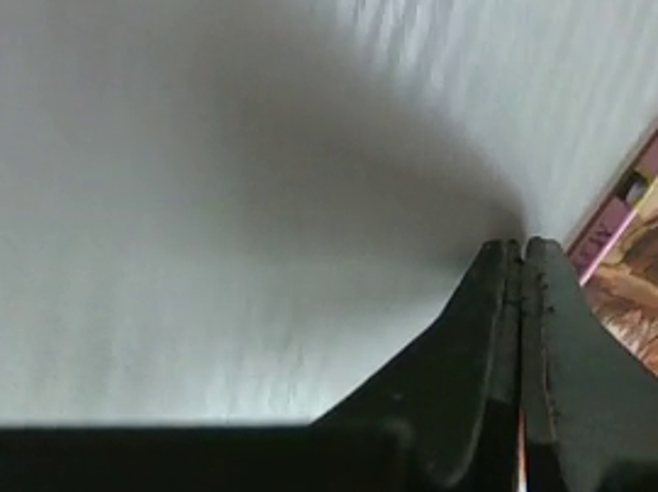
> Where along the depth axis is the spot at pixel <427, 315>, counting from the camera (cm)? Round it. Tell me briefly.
The depth of the spot at pixel <427, 315> is 15cm.
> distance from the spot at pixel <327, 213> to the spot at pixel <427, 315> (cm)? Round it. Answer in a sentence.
The distance of the spot at pixel <327, 213> from the spot at pixel <427, 315> is about 3cm.
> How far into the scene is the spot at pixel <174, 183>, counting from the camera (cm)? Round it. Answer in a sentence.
Seen from the camera, the spot at pixel <174, 183> lies at a depth of 12cm.
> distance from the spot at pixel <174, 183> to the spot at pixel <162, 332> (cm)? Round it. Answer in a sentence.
Between the spot at pixel <174, 183> and the spot at pixel <162, 332>, the distance is 2cm.
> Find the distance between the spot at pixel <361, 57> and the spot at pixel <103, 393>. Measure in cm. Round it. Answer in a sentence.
The vector from the spot at pixel <361, 57> to the spot at pixel <103, 393> has a length of 6cm.
